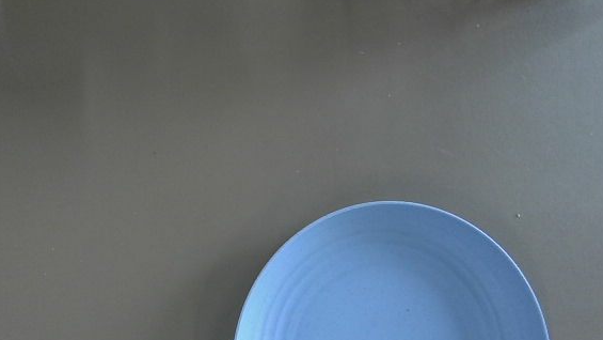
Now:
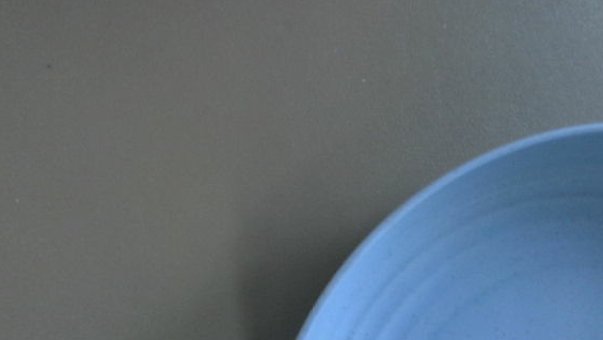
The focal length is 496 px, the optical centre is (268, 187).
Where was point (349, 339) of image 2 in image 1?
[279, 286]
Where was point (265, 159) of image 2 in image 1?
[248, 203]
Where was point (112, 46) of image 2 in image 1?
[182, 146]
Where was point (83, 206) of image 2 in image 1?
[163, 218]
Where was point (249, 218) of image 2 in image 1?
[238, 230]
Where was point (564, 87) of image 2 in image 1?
[391, 181]
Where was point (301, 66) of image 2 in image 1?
[268, 162]
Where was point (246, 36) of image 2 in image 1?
[244, 146]
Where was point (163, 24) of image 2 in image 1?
[207, 137]
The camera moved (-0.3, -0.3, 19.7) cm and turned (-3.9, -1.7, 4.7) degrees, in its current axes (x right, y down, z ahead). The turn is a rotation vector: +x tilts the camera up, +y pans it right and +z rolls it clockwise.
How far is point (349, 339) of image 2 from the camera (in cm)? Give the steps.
Same point in image 1: (279, 286)
Lens distortion: small
With the camera's turn undone = (279, 286) rotated by (3.9, 1.7, -4.7) degrees = (300, 250)
Disparity in y = 250 − 339 = -89 px
Pixels from centre = 250 − 187 = 63 px
Depth = (focal length × move down − pixels from centre × move ahead) ÷ disparity = (496 × (-0.3) − 63 × 19.7) ÷ (-89) = (-148.8 − 1241.1) ÷ (-89) = -1389.9 ÷ (-89) = 15.6 cm
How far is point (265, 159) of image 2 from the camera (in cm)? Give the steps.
Same point in image 1: (248, 203)
Lens distortion: small
With the camera's turn undone = (248, 203) rotated by (3.9, 1.7, -4.7) degrees = (263, 170)
Disparity in y = 170 − 159 = 11 px
Pixels from centre = 170 − 187 = -17 px
Depth = (focal length × move down − pixels from centre × move ahead) ÷ disparity = (496 × (-0.3) − (-17) × 19.7) ÷ 11 = (-148.8 − (-334.9)) ÷ 11 = 186.1 ÷ 11 = 16.9 cm
